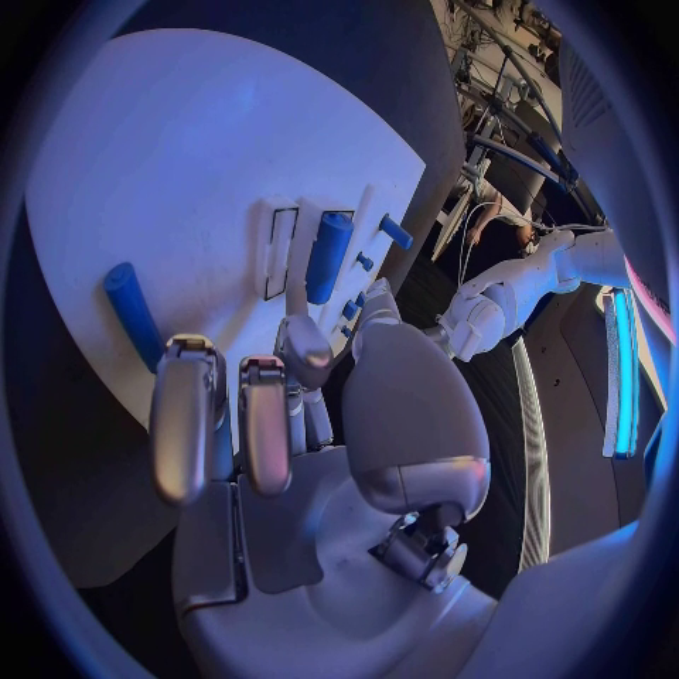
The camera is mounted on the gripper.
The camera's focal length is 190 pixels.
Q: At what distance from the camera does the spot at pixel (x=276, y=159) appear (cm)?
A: Roughly 8.5 cm.
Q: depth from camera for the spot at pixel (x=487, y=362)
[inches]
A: About 61.3 in.
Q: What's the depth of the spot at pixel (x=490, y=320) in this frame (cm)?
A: Somewhere near 25.4 cm.
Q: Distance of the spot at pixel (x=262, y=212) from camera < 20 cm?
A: Yes.
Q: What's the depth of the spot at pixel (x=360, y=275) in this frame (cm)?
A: Somewhere near 27.2 cm.
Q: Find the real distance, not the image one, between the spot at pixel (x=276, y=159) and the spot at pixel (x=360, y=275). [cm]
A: approx 20.0 cm
